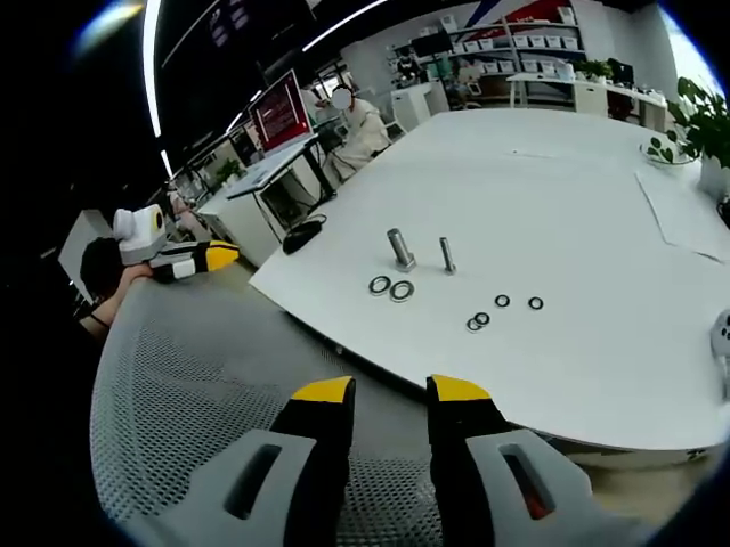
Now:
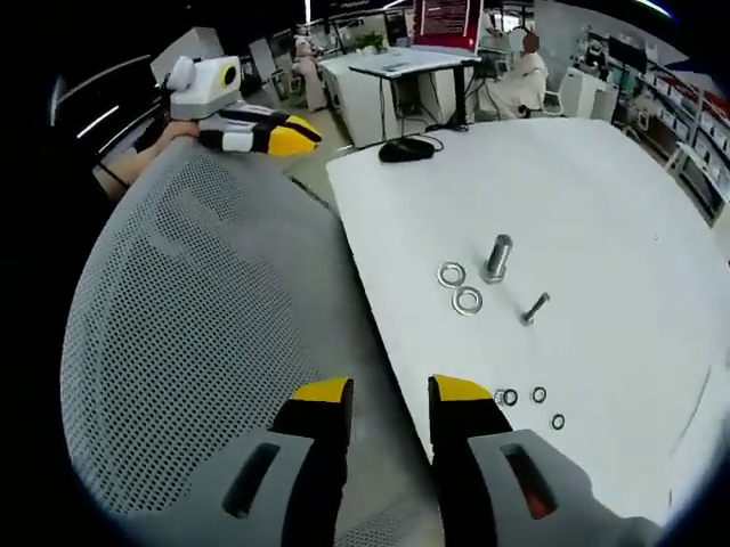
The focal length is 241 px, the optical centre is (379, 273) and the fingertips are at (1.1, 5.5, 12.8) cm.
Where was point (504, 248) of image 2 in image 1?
[397, 237]
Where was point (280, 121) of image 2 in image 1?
[206, 246]
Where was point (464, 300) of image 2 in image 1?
[398, 292]
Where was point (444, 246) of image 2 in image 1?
[361, 272]
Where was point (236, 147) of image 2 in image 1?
[184, 273]
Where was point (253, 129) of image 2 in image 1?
[192, 255]
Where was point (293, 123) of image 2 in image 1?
[216, 245]
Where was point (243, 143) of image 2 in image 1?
[188, 268]
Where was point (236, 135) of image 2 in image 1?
[181, 263]
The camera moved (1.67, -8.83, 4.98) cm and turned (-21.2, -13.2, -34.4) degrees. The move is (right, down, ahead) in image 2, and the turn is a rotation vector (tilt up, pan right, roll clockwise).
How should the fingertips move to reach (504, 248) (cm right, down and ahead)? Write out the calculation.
Same point in image 1: (397, 237)
Lens distortion: small
Without the rotation = (397, 237) rotated by (21.2, 13.2, 34.4) degrees = (508, 175)
Shift in y = 175 - 248 = -73 px
Pixels from centre = 175 - 273 = -98 px
Depth = (focal length * move down - pixels from centre * move ahead) / shift = (241 * (-8.83) - (-98) * 4.98) / (-73) = (-2128.03 - (-488.04)) / (-73) = -1639.99 / (-73) = 22.5 cm
Right of the camera ~ 12.9 cm
Down from the camera ~ -2.5 cm
Offset = (right, down, depth) - fingertips = (12.9, -2.5, 22.5) - (1.1, 5.5, 12.8) = (11.8, -8.0, 9.7) cm
If I closed now, would that point be between the fingertips? no
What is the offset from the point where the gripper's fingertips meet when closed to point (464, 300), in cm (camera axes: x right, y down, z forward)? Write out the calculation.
Same point in image 1: (398, 292)
Lens distortion: small
Without the rotation = (398, 292) rotated by (21.2, 13.2, 34.4) degrees = (467, 231)
Shift in y = 231 - 300 = -69 px
Pixels from centre = 231 - 273 = -42 px
Depth = (focal length * move down - pixels from centre * move ahead) / shift = (241 * (-8.83) - (-42) * 4.98) / (-69) = (-2128.03 - (-209.16)) / (-69) = -1918.87 / (-69) = 27.8 cm
Right of the camera ~ 10.2 cm
Down from the camera ~ 3.2 cm
Offset = (right, down, depth) - fingertips = (10.2, 3.2, 27.8) - (1.1, 5.5, 12.8) = (9.1, -2.3, 15.0) cm
If I closed now, would that point be between the fingertips? no
